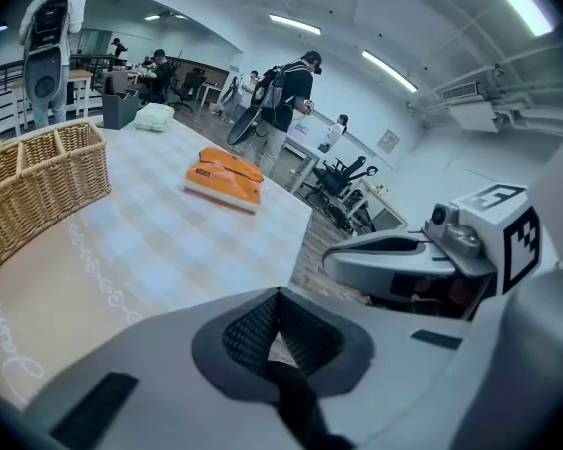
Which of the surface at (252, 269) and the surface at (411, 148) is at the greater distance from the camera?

surface at (411, 148)

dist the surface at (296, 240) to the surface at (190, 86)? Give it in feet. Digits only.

14.1

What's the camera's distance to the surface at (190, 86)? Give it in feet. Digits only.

7.6

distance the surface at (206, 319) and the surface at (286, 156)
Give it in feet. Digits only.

13.5

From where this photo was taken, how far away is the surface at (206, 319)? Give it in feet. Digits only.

0.2

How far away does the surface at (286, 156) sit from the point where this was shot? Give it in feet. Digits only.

12.2

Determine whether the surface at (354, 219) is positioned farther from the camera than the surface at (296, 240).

Yes.

